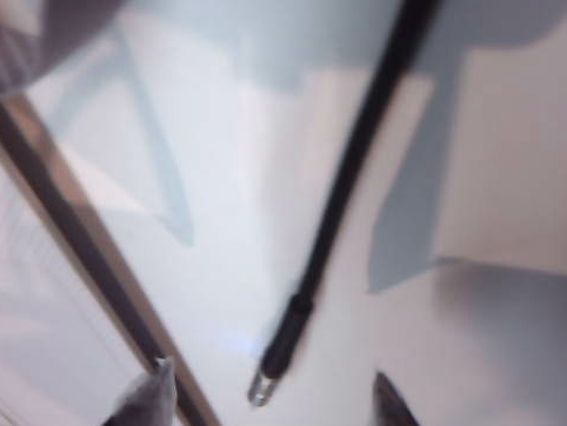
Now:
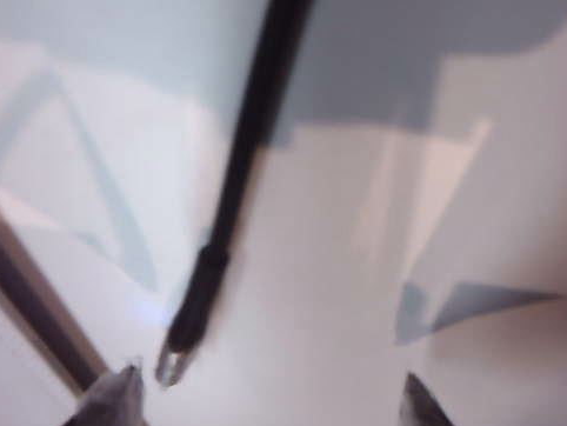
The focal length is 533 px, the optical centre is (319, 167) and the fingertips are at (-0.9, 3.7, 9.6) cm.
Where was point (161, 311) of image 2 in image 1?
[253, 342]
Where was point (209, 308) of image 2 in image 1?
[295, 345]
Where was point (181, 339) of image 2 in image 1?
[271, 368]
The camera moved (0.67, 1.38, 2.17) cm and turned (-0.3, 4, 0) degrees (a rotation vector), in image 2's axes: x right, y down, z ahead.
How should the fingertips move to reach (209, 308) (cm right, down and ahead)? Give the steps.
Same point in image 1: (295, 345)
Lens distortion: small
Without the rotation = (295, 345) rotated by (0.3, -4, 0) degrees = (258, 343)
Parallax in x = 258 − 209 = 49 px
Pixels from centre = 258 − 319 = -61 px
Depth = (focal length × move right − pixels from centre × move ahead) ÷ parallax = (533 × 0.67 − (-61) × 2.17) ÷ 49 = (357.11 − (-132.37)) ÷ 49 = 489.48 ÷ 49 = 10.0 cm
Right of the camera = (x − centre x) × depth ÷ focal length = (209 − 319) × 10.0 ÷ 533 = -2.1 cm
Down from the camera = (y − centre y) × depth ÷ focal length = (308 − 167) × 10.0 ÷ 533 = 2.6 cm
Offset = (right, down, depth) − fingertips = (-2.1, 2.6, 10.0) − (-0.9, 3.7, 9.6) = (-1.2, -1.1, 0.4) cm
Would closing now pinch that exact spot? maybe
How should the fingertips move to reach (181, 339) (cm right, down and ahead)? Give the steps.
Same point in image 1: (271, 368)
Lens distortion: small
Without the rotation = (271, 368) rotated by (0.3, -4, 0) degrees = (233, 367)
Parallax in x = 233 − 181 = 52 px
Pixels from centre = 233 − 319 = -86 px
Depth = (focal length × move right − pixels from centre × move ahead) ÷ parallax = (533 × 0.67 − (-86) × 2.17) ÷ 52 = (357.11 − (-186.62)) ÷ 52 = 543.73 ÷ 52 = 10.5 cm
Right of the camera = (x − centre x) × depth ÷ focal length = (181 − 319) × 10.5 ÷ 533 = -2.7 cm
Down from the camera = (y − centre y) × depth ÷ focal length = (339 − 167) × 10.5 ÷ 533 = 3.4 cm
Offset = (right, down, depth) − fingertips = (-2.7, 3.4, 10.5) − (-0.9, 3.7, 9.6) = (-1.8, -0.3, 0.9) cm
Would closing now pinch that exact spot? maybe
